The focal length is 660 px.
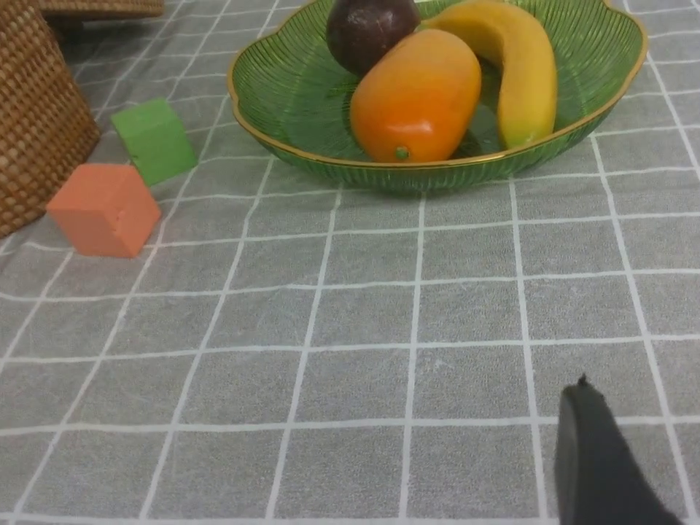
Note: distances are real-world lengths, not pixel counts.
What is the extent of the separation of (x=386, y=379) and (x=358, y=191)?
138 mm

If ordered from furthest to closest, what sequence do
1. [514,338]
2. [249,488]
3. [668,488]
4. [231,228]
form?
[231,228], [514,338], [249,488], [668,488]

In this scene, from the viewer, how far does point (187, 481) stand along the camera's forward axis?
259mm

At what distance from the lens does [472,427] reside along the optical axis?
0.825ft

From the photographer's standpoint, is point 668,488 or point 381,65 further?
point 381,65

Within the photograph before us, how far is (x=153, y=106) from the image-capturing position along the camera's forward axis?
41.9 centimetres

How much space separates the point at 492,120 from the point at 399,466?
0.242 meters

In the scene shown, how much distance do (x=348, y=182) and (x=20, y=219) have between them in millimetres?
200

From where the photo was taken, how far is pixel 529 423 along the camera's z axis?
248 mm

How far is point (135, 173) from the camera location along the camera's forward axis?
367 millimetres

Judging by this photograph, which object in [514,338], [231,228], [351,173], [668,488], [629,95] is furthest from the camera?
[629,95]

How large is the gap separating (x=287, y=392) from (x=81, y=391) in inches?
3.77

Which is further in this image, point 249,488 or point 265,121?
point 265,121

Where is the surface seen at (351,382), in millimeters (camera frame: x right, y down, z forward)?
(0, 51, 279)

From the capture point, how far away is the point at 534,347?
0.900 ft

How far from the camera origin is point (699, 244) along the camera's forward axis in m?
0.300

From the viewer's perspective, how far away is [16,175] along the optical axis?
40.2 centimetres

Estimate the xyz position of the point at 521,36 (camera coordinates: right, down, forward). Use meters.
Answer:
(0.106, -0.139, 0.404)

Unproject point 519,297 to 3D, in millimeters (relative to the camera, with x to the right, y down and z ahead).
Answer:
(77, 16, 297)

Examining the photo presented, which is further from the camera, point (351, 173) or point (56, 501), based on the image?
point (351, 173)

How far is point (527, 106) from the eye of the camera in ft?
1.176

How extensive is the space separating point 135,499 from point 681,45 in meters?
0.427

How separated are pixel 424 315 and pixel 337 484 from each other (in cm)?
8.8
